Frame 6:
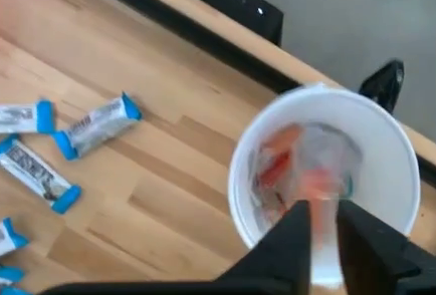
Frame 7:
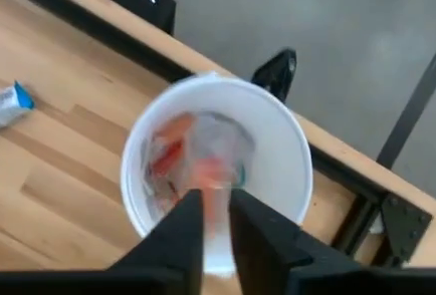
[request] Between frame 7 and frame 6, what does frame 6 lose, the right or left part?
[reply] right
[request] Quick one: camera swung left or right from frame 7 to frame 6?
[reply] left
